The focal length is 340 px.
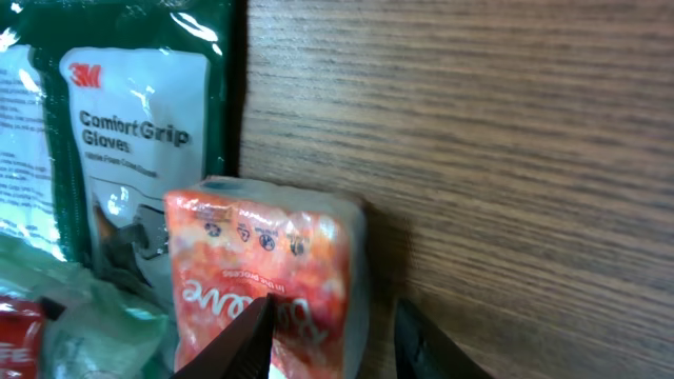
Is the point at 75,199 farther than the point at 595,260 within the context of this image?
Yes

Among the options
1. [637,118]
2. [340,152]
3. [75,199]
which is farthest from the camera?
[75,199]

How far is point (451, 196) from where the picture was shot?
9.2 cm

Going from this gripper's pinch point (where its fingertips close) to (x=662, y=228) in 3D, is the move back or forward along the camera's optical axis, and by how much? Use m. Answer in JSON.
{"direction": "back", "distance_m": 0.020}

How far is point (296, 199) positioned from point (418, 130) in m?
0.038

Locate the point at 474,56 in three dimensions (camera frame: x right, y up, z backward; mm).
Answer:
(35, 33, -84)

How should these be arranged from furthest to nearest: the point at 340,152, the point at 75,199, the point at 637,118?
the point at 75,199 > the point at 340,152 > the point at 637,118

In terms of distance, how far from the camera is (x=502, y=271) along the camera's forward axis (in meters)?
0.090

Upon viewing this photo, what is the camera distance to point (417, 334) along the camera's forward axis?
7.1 cm

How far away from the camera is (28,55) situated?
13.5 centimetres

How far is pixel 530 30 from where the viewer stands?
78mm

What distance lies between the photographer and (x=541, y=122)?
0.265 ft

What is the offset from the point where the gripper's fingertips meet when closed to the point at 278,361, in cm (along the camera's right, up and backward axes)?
(-1.5, -1.4, -0.1)

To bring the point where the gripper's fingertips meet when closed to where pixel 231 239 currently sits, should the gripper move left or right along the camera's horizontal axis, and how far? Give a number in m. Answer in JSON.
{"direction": "left", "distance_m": 0.028}

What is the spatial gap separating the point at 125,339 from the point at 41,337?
23 millimetres

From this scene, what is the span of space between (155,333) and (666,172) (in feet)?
0.489

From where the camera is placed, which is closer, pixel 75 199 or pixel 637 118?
pixel 637 118

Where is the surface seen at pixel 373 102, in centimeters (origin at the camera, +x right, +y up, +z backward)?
(1.1, 2.4, -9.6)

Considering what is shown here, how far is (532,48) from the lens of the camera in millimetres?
79

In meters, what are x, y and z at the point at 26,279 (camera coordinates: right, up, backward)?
(-0.107, -0.032, -0.118)

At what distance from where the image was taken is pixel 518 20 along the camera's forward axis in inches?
3.11

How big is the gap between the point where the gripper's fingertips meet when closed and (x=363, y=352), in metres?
0.024

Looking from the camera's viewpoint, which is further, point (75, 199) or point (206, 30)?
point (75, 199)

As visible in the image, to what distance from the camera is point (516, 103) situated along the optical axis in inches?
3.23

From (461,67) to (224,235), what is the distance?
0.076 metres

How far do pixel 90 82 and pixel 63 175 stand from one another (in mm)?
45

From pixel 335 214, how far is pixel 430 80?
4.3cm
